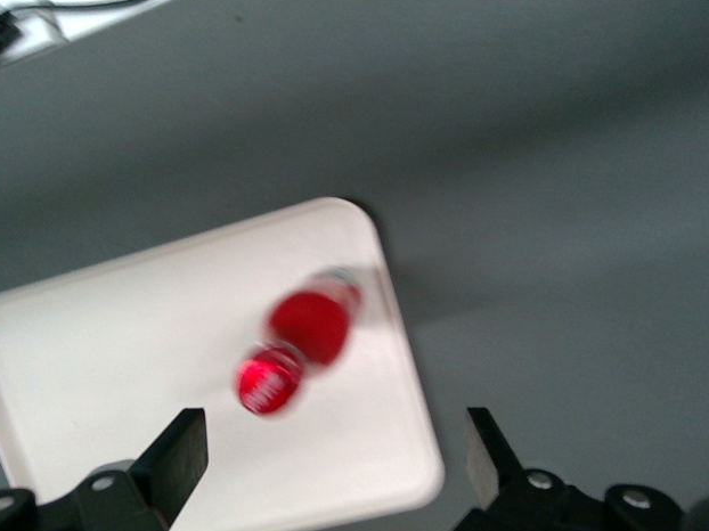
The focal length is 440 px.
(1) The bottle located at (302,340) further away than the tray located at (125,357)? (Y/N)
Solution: N
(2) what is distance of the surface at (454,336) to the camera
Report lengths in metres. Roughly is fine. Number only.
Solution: 0.36
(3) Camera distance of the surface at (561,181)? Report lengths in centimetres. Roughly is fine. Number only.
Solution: 34
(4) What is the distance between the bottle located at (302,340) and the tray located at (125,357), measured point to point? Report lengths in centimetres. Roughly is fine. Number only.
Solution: 22
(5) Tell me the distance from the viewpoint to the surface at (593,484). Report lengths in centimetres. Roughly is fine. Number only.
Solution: 36
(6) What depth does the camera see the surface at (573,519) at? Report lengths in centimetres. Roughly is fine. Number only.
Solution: 9
